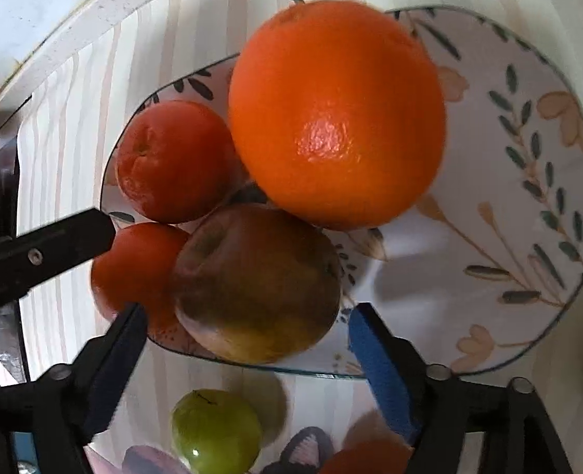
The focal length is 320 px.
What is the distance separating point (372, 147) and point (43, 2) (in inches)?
13.19

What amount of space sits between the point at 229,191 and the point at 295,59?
0.285 ft

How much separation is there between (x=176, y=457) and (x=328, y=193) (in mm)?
245

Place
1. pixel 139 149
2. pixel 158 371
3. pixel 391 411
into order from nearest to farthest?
pixel 391 411, pixel 139 149, pixel 158 371

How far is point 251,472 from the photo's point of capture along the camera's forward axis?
0.581 ft

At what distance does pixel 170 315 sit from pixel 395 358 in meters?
0.099

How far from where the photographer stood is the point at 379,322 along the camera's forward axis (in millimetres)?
99

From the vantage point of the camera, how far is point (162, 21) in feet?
0.681

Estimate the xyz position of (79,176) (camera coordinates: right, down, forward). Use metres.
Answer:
(-0.195, -0.055, 0.248)

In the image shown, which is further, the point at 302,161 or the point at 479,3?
the point at 479,3

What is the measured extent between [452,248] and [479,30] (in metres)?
0.097

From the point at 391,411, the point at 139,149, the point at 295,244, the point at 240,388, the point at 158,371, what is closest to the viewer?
the point at 391,411

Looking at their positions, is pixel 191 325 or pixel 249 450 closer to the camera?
pixel 191 325

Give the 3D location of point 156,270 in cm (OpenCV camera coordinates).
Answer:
(-5.7, 1.5, 12.9)

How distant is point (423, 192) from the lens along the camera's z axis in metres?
0.094

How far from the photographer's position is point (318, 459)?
159 millimetres

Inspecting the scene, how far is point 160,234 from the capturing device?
138 mm

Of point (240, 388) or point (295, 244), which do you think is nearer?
point (295, 244)

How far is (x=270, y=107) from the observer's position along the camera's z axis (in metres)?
0.086

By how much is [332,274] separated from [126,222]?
150 millimetres

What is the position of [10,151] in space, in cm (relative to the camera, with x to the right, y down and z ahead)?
(-42.4, -12.8, 33.9)

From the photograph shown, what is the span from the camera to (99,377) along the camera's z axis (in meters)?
0.065

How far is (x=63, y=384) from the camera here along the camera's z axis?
58mm
